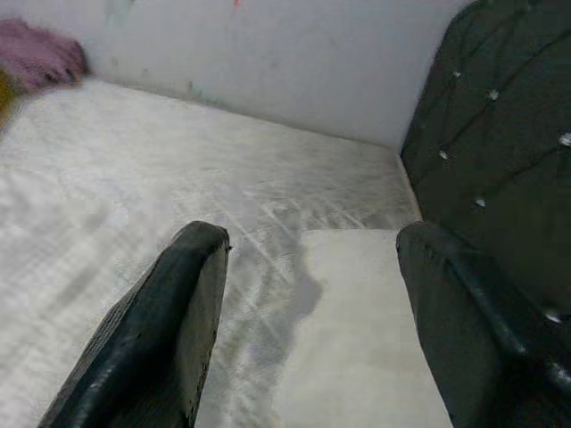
Is the point at (x=373, y=306) less than 9 in away from where the picture was taken? Answer in JSON. Answer: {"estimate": false}
Guess how far the point at (x=254, y=348) is from the lens. Measure in inches. Answer in JSON. Answer: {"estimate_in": 21.7}
Estimate the camera's range to the point at (x=323, y=354). Measure in inches. Answer in JSON. Answer: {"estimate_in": 16.1}
